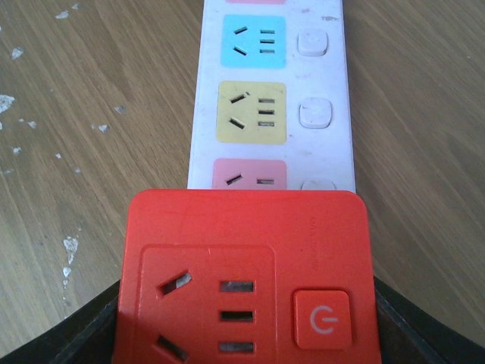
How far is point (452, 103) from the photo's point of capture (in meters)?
0.182

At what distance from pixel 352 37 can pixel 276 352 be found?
0.647ft

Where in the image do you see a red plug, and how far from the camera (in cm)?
(242, 265), 6.9 cm

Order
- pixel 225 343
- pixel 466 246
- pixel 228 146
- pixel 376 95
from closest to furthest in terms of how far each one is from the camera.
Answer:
pixel 225 343
pixel 228 146
pixel 466 246
pixel 376 95

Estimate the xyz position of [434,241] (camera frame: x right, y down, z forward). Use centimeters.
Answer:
(10.4, 3.2, 15.9)

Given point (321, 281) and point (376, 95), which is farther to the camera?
point (376, 95)

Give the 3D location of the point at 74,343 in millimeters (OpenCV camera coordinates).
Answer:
(-33, 31, 57)

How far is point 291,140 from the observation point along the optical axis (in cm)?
13.8

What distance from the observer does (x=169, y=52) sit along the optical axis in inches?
7.47

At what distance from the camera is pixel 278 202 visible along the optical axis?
0.239ft

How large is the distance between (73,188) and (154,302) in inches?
4.93

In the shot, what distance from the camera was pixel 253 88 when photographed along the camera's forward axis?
0.145 metres

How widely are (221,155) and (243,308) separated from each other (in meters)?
0.081

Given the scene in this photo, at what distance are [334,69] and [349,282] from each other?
0.117 meters

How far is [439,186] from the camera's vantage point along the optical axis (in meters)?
0.168

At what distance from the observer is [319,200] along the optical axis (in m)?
0.073

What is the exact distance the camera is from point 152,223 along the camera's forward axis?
72mm

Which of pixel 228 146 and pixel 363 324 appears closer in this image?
pixel 363 324
